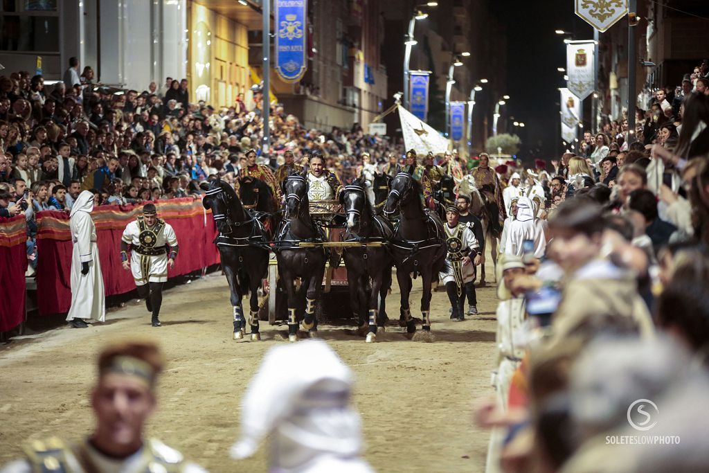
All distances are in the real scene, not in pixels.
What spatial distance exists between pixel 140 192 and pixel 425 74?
36.5 metres

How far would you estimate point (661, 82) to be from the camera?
31.9m

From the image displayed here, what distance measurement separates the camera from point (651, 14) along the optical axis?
3691cm

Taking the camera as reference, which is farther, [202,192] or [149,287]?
[202,192]

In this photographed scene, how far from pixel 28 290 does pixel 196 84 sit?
23536mm

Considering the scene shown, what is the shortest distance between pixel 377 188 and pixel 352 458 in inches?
569

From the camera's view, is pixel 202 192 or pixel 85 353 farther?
pixel 202 192

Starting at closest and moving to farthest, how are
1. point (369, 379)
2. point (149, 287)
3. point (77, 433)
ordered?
point (77, 433), point (369, 379), point (149, 287)

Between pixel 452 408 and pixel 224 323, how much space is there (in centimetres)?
694

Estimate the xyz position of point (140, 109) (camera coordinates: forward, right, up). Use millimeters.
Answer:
(27000, -5340, 3185)

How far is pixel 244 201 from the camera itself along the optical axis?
50.1 ft

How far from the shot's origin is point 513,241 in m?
15.3

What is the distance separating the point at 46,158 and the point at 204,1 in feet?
70.5

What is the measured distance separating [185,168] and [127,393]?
76.9ft

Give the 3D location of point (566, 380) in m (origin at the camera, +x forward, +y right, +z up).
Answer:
(2.50, 0.49, -0.33)

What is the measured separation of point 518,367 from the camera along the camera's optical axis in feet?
18.4

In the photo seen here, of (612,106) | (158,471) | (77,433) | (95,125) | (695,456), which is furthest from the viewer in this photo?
(612,106)

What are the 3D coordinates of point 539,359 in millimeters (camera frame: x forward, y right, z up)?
(2680, 458, -306)

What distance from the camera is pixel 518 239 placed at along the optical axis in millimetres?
15305

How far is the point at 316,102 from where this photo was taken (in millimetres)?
61094

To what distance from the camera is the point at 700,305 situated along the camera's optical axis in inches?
128

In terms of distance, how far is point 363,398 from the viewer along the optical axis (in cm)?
1059

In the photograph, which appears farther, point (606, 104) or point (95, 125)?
point (606, 104)
